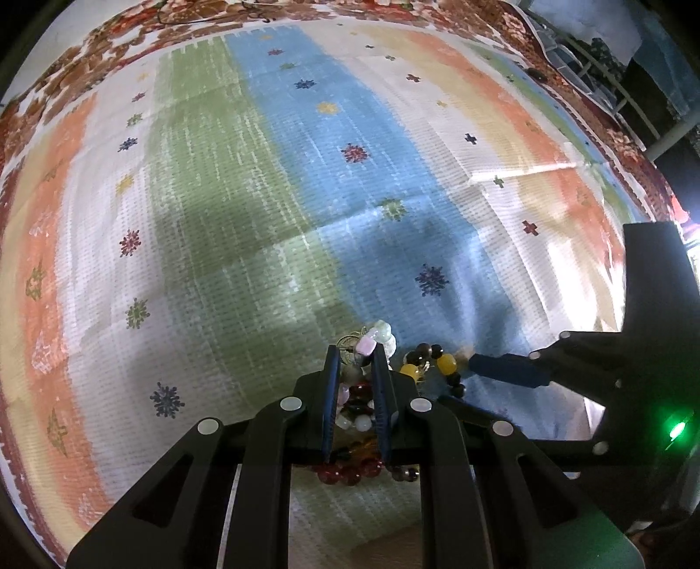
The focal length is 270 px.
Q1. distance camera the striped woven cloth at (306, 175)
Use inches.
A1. 7.2 inches.

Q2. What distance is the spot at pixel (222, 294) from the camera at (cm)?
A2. 14.9 centimeters.

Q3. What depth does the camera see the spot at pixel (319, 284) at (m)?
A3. 0.164 meters.

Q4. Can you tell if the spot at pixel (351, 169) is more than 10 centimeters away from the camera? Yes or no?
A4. Yes.

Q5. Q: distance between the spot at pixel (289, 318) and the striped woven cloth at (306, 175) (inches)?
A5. 4.1 inches.

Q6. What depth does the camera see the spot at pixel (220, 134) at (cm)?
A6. 18.1 centimeters.

